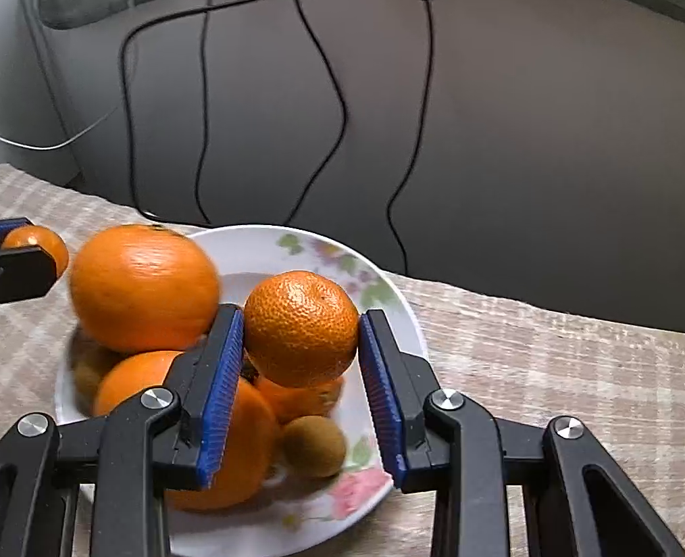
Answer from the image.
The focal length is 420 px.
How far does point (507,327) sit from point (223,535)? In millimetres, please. 183
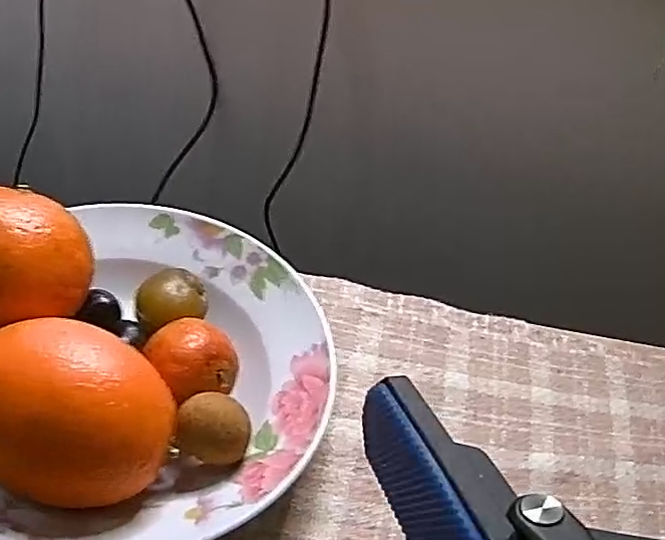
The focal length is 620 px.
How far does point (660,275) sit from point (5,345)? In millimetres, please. 466
